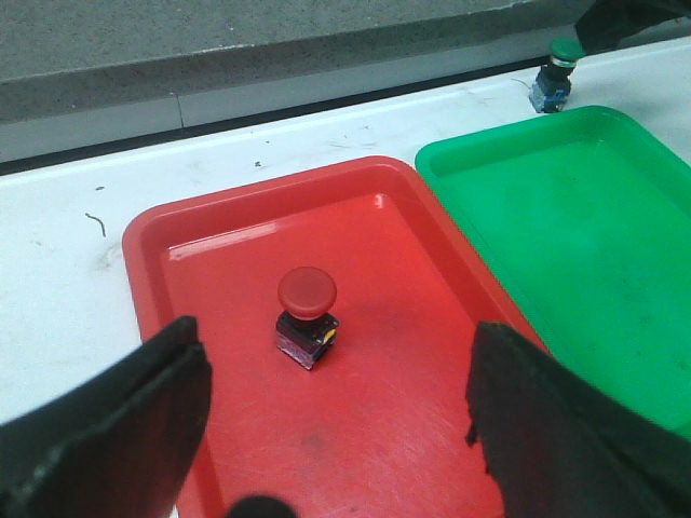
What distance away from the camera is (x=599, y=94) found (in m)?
0.643

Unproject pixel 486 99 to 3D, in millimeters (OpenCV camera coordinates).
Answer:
(165, -159, 626)

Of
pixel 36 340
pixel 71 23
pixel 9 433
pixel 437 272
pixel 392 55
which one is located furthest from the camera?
pixel 392 55

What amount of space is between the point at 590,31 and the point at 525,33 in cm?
11.0

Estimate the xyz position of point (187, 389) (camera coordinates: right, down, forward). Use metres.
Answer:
(-0.029, 0.028, 0.096)

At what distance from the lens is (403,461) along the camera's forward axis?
34.7 centimetres

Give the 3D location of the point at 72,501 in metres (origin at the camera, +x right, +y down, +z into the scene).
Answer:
(-0.033, 0.033, 0.065)

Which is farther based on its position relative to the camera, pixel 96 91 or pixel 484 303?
pixel 96 91

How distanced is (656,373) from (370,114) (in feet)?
1.216

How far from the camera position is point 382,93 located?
613mm

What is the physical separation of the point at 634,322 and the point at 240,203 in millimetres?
340

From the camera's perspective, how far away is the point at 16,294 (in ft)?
1.358

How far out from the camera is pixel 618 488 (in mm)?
67

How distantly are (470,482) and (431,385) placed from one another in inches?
2.66

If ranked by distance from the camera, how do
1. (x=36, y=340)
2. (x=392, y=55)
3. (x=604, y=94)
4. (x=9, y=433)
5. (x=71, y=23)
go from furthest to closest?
(x=604, y=94), (x=392, y=55), (x=71, y=23), (x=36, y=340), (x=9, y=433)

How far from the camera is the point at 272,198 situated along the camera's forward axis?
467mm

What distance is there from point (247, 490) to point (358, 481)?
69 millimetres

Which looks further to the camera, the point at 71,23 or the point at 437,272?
the point at 71,23

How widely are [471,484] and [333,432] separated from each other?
0.308ft

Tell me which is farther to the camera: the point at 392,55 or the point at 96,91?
the point at 392,55

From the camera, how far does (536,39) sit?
0.636 metres

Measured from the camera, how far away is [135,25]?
0.499 metres

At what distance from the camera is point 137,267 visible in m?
0.400
